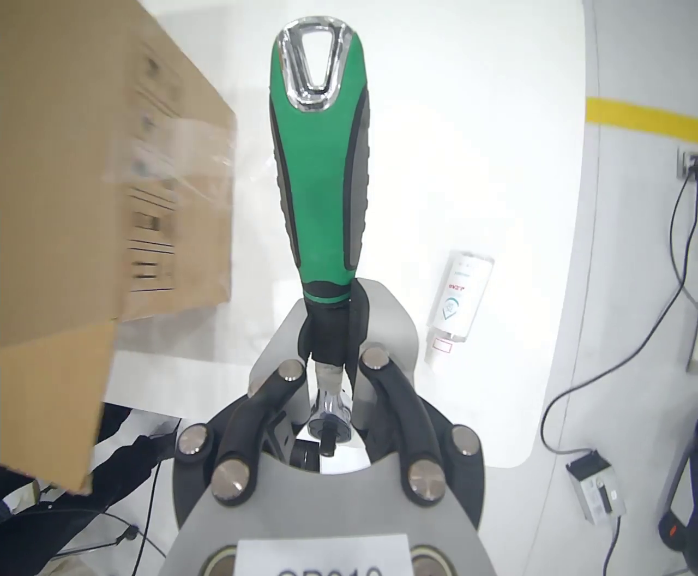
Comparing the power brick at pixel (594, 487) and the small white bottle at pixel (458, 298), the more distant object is the power brick.
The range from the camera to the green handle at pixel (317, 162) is 7 centimeters.
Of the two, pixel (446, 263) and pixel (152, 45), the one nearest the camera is pixel (152, 45).
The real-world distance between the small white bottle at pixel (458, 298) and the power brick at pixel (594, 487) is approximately 104 centimeters.
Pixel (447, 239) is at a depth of 31 centimeters.
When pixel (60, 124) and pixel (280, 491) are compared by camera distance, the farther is pixel (60, 124).
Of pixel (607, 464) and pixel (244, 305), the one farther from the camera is pixel (607, 464).
